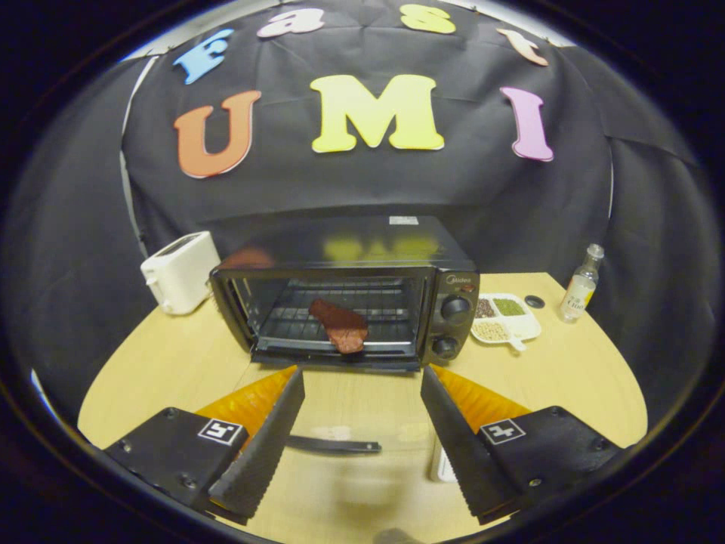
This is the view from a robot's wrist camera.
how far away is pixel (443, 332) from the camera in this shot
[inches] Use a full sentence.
Pixel (443, 332) is at a depth of 11.6in.

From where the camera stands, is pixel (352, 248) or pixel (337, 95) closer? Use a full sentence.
Of pixel (337, 95) and pixel (352, 248), the one nearer the lens is pixel (352, 248).

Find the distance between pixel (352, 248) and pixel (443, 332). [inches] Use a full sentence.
The actual distance between pixel (352, 248) and pixel (443, 332) is close to 6.8in.

